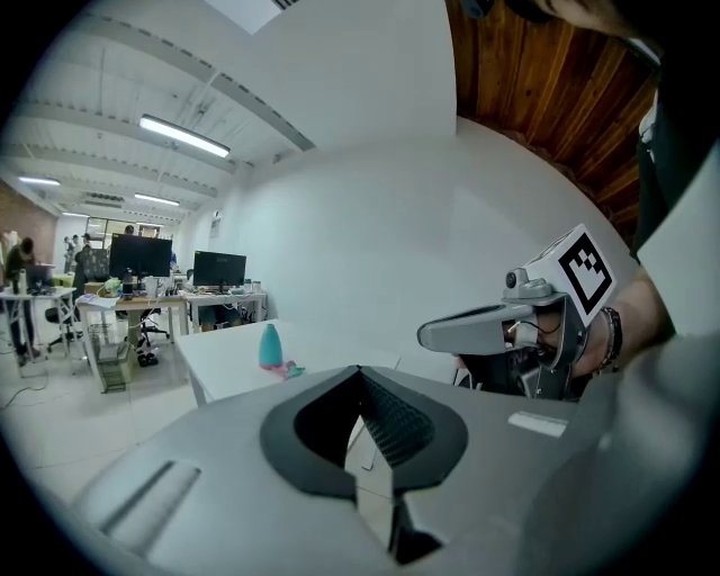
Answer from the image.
the bottle at (270, 348) distance to camera: 47 cm
the surface at (416, 160)/the surface at (482, 173) closer to camera: the surface at (482, 173)
more remote of the surface at (208, 242) and the surface at (456, 298): the surface at (208, 242)
less depth (the surface at (359, 152) vs the surface at (270, 284)): the surface at (359, 152)
camera-to-surface at (428, 285) distance: 128 cm
